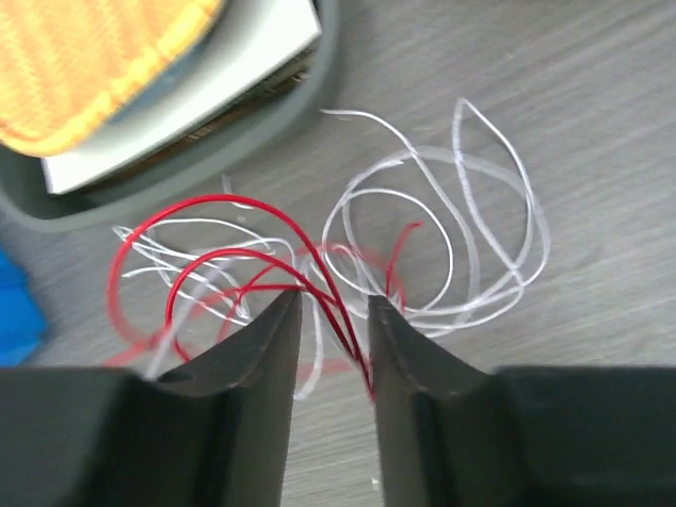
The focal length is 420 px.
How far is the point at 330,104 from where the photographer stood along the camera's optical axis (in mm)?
259

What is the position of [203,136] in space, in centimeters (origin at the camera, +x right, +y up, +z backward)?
(-8.6, 7.5, -26.7)

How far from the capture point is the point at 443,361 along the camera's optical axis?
84 millimetres

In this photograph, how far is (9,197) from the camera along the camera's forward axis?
10.40 inches

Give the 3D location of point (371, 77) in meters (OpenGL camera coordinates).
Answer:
(0.020, 0.106, -0.251)

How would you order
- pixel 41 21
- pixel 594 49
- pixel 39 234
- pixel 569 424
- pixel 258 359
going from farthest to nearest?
pixel 39 234 > pixel 41 21 > pixel 594 49 > pixel 258 359 > pixel 569 424

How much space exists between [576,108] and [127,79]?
0.766 feet

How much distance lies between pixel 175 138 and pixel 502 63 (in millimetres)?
199

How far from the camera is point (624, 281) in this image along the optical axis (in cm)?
21.7

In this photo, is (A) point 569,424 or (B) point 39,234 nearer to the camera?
(A) point 569,424

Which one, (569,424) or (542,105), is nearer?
(569,424)

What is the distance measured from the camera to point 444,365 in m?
0.08

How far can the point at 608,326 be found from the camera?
220 mm

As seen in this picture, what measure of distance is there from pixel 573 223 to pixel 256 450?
0.701 feet

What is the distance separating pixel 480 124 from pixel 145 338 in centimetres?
27.6

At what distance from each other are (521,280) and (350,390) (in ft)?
0.41

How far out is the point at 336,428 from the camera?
0.27 m

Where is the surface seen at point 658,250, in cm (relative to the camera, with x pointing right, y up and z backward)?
(16.5, 0.1, -21.1)

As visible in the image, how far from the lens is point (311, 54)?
231 millimetres

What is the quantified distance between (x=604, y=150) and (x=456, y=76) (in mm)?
88

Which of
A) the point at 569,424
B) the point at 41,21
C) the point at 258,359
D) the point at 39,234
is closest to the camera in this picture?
the point at 569,424

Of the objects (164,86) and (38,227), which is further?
(38,227)

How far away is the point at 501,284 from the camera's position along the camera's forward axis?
0.773 ft
